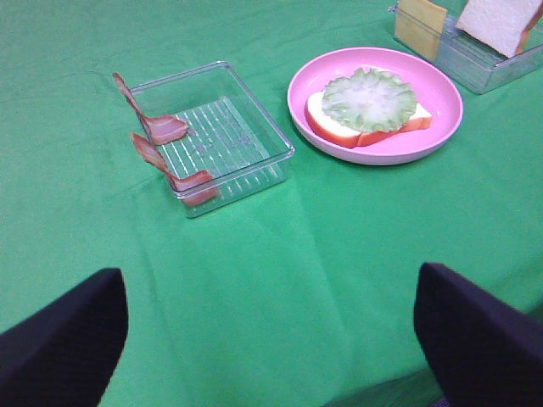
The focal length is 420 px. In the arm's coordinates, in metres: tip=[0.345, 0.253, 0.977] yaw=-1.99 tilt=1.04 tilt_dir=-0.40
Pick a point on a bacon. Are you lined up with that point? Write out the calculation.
Bacon: at (144, 146)
Spot straight below the gripper: below the image
Gap right in the image ~ -0.119 m
Gap up in the image ~ 0.226 m
Image right, in the arm's axes = (cos(yaw), sin(yaw)) = (cos(-1.99), sin(-1.99)) = (-0.407, -0.913)
Image up, in the arm's axes = (-sin(yaw), cos(yaw)) = (0.913, -0.407)
Move = gap right * image right + gap up * image up = -0.119 * (-0.407, -0.913) + 0.226 * (0.913, -0.407) = (0.255, 0.017) m
Goal = tip + move = (0.345, 0.253) + (0.255, 0.017) = (0.600, 0.270) m
Length of the move = sqrt(0.255**2 + 0.017**2) = 0.256 m
Lined up (within 0.02 m)? 0.256 >= 0.02, so no
